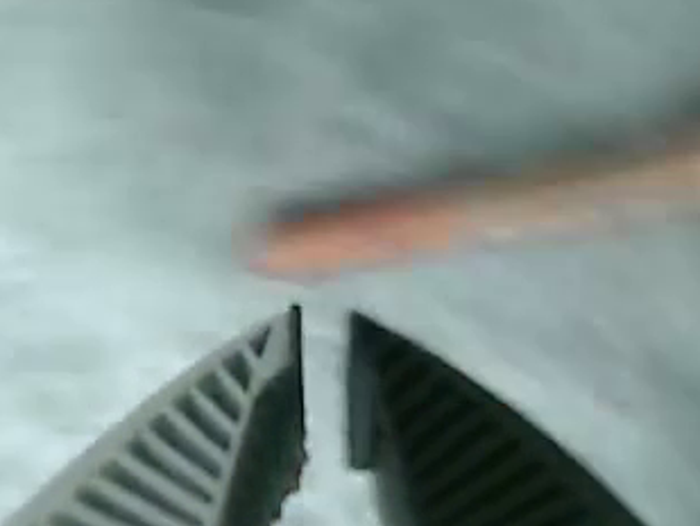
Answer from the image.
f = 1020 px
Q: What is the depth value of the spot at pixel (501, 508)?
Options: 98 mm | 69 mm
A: 98 mm
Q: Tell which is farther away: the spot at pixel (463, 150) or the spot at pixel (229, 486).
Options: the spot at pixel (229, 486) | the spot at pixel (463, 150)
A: the spot at pixel (463, 150)
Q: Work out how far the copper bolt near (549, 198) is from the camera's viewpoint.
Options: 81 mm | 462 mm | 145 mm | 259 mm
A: 145 mm
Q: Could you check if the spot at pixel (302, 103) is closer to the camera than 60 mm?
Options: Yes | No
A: No
